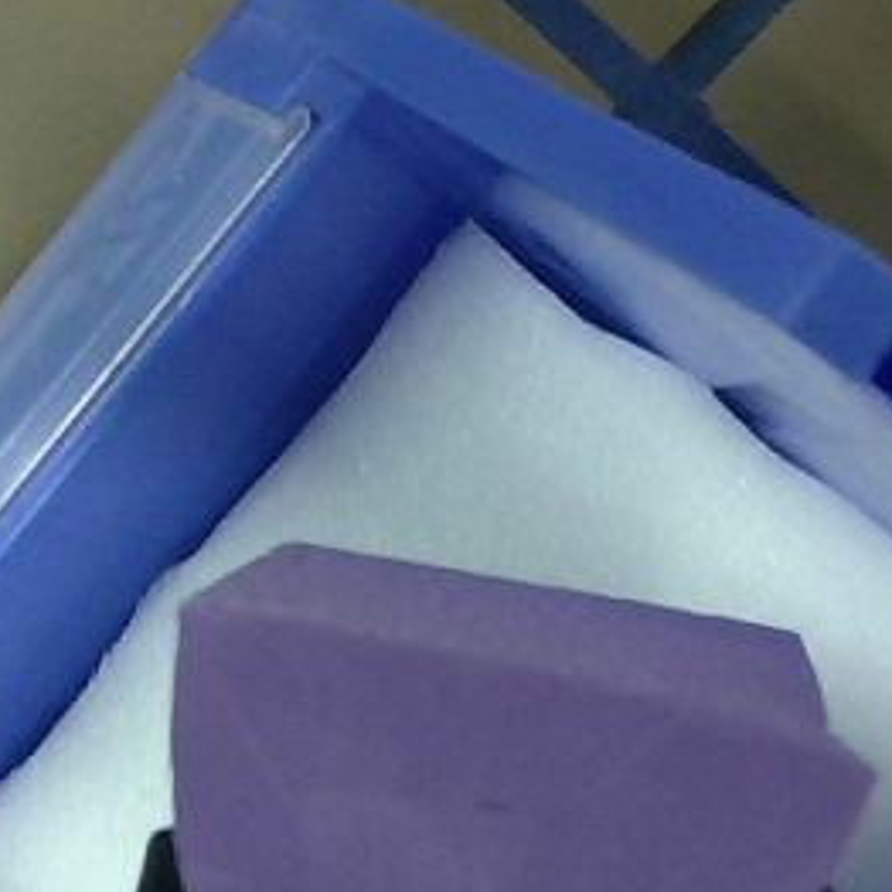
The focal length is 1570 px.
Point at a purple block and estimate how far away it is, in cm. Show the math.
Pixel: (515, 832)
Edge pixels: (182, 854), (839, 854)
Span in the image = 839 - 182 = 657 px
Real span ≈ 5.2 cm
Distance = focal length × real span / span in the image = 1570 × 5.2 / 657 = 12.4 cm
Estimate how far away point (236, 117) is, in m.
0.241
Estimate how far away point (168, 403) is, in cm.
24.3
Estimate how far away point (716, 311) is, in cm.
18.4
